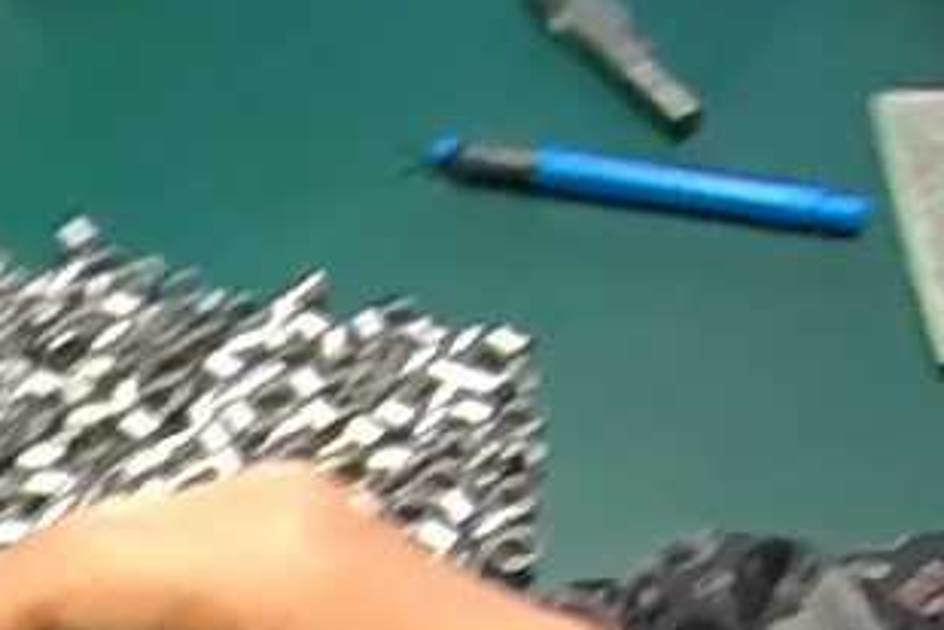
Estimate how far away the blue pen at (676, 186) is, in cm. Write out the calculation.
Opposite edges: (427, 153), (868, 217)
True size parallel to the image plane: about 12.0 cm
Size in the image = sqrt((868 - 427)^2 + (217 - 153)^2) = 446 px
Focal length: about 1840 px
Depth = focal length * true size / size in the image = 1840 * 12.0 / 446 = 49.5 cm
